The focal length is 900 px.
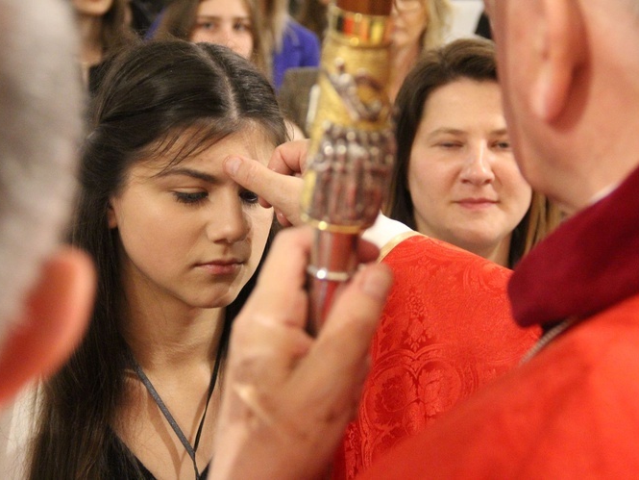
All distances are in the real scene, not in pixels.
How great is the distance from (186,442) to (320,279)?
1.09 metres

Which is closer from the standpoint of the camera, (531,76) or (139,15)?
(531,76)

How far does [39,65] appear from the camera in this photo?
0.53 meters

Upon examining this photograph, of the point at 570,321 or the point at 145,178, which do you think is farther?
the point at 145,178

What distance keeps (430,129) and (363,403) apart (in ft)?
3.41

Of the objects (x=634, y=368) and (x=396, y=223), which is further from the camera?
(x=396, y=223)

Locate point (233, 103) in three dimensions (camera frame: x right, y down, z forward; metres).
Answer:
(-0.18, -0.28, 1.86)

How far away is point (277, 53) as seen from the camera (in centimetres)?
352

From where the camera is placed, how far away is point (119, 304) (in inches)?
75.1

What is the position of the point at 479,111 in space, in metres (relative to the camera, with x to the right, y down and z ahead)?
(0.41, -0.33, 2.30)

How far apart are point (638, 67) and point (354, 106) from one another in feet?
0.77

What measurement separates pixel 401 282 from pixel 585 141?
2.65ft

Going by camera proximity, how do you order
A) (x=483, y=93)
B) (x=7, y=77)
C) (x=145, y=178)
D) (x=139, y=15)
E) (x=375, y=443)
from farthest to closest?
(x=139, y=15) > (x=483, y=93) > (x=145, y=178) > (x=375, y=443) > (x=7, y=77)

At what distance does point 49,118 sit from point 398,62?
2.99 m

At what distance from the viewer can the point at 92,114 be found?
1943mm

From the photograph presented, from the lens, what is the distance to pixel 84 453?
176 centimetres

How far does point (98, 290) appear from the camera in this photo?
6.22 feet

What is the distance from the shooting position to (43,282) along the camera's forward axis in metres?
0.58

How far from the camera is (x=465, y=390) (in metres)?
1.44

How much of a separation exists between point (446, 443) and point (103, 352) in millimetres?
1241

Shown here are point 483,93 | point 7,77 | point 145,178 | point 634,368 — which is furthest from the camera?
point 483,93

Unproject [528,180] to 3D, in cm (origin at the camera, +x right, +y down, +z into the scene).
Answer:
(20, -6, 85)

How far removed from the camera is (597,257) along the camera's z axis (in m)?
0.74
